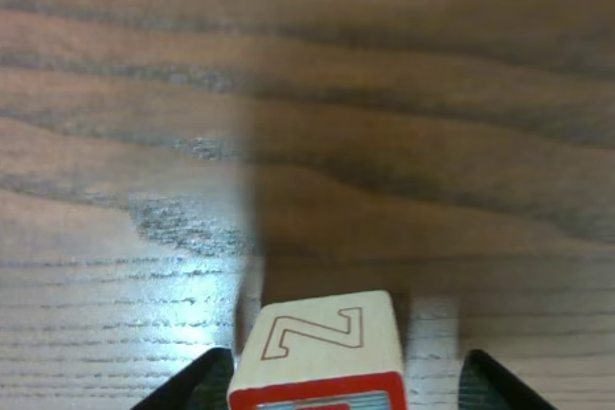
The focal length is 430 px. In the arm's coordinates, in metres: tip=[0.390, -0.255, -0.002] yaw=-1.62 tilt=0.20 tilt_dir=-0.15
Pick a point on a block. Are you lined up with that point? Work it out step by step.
Block: at (318, 398)
Spot straight below the gripper: (339, 370)
Offset right in the image ≈ -0.004 m
Offset up in the image ≈ 0.011 m, ignoring height (the point only appears below the landing spot because of the viewpoint)
Image right, in the arm's axes = (cos(yaw), sin(yaw)) = (cos(-1.62), sin(-1.62)) = (-0.049, -0.999)
Image up, in the arm's axes = (-sin(yaw), cos(yaw)) = (0.999, -0.049)
Move = offset right · image right + offset up · image up = -0.004 · (-0.049, -0.999) + 0.011 · (0.999, -0.049) = (0.011, 0.003) m
Target = tip + move = (0.390, -0.255) + (0.011, 0.003) = (0.401, -0.252) m
Distance to move = √(0.011² + 0.003²) = 0.011 m
Lined up (within 0.02 m)? 0.011 < 0.02, so yes
